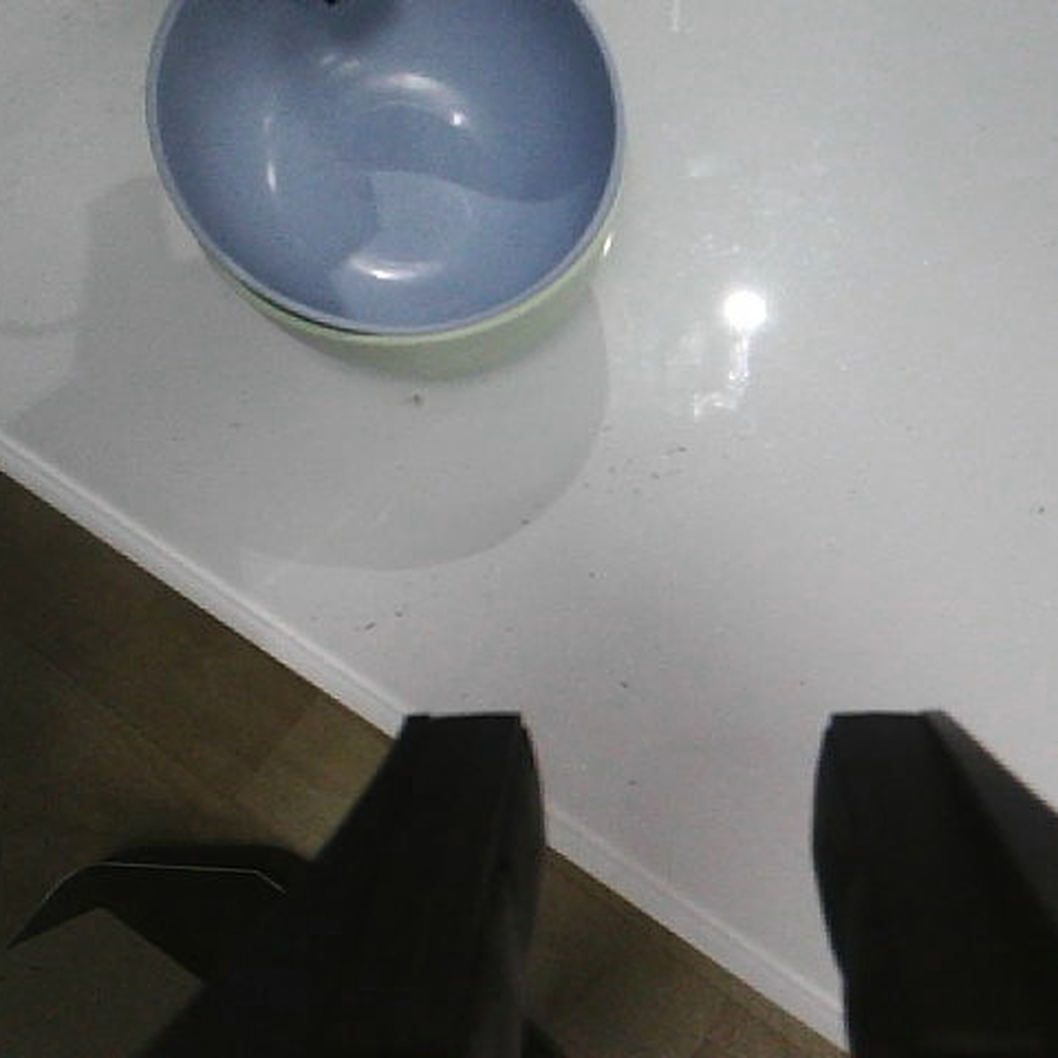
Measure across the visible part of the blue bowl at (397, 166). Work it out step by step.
Real size ~ 13.1 cm
Edge pixels: (159, 169), (618, 169)
Size in pixels = 618 - 159 = 459 px
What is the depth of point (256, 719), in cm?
106.0
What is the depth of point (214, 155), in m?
0.34
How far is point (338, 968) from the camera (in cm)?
8.0
